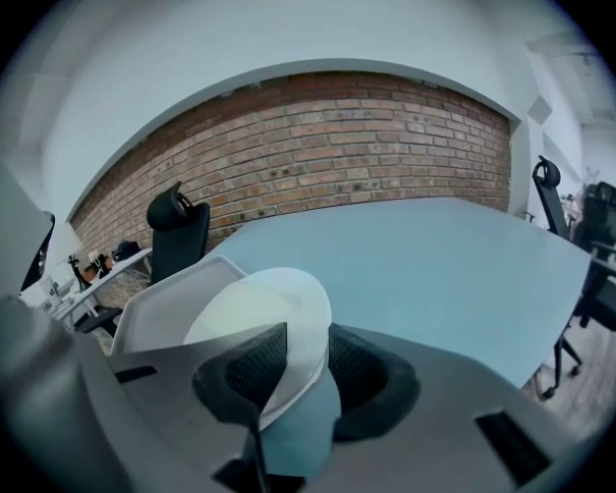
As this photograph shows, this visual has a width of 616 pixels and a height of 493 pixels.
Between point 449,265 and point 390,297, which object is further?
point 449,265

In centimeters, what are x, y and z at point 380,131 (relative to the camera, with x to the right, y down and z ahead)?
(36.5, -58.2, 63.6)

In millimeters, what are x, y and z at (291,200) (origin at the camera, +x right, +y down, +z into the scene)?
(-84, -240, 773)

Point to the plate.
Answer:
[267, 317]

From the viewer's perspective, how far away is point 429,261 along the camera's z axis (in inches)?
9.06

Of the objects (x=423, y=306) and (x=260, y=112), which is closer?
(x=423, y=306)

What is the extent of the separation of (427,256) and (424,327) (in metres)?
0.168

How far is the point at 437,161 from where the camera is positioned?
67.7 cm

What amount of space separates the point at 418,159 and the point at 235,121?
3.232 ft

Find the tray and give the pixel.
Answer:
(169, 306)

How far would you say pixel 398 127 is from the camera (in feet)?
2.039

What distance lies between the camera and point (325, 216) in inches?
24.51

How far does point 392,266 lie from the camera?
0.789 ft

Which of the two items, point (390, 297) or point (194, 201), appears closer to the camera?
point (390, 297)

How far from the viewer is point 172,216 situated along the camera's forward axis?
510 millimetres

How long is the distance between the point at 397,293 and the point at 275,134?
0.809 m

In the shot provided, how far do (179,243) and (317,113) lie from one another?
0.850 metres

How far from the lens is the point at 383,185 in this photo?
0.744 metres

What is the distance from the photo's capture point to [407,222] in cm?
42.0
